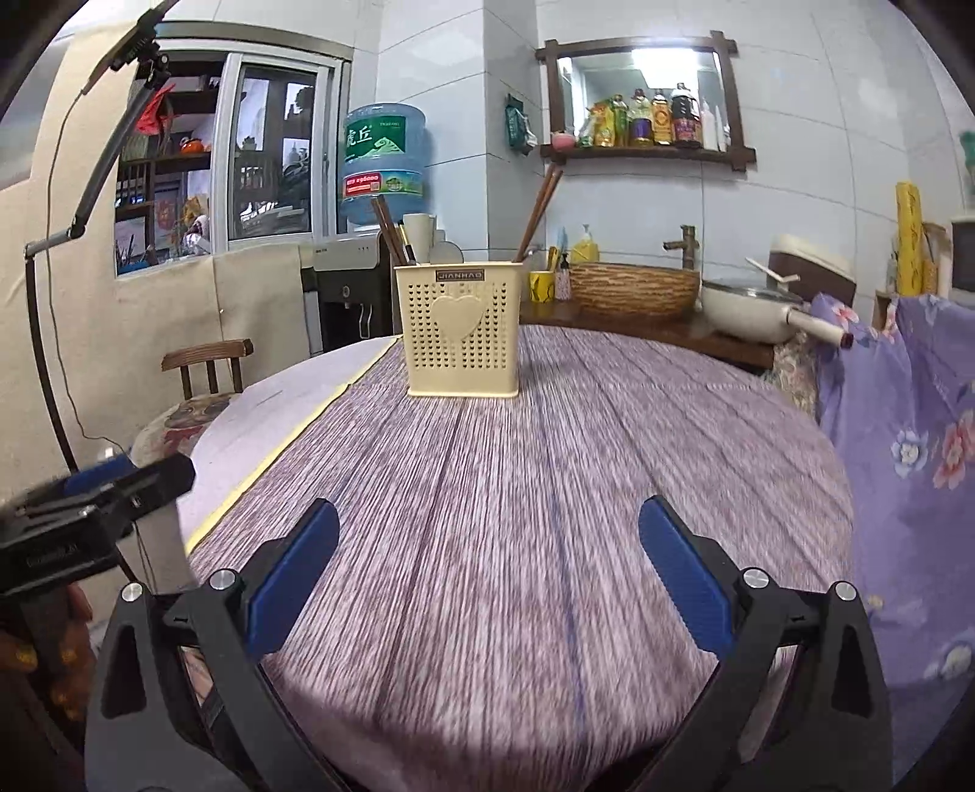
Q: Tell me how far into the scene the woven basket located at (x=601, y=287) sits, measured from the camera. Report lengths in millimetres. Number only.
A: 878
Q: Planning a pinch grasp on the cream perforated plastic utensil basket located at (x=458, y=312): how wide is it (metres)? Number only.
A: 0.128
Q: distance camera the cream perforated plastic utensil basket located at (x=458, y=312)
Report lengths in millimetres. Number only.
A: 400
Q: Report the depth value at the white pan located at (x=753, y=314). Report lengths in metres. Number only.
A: 0.653
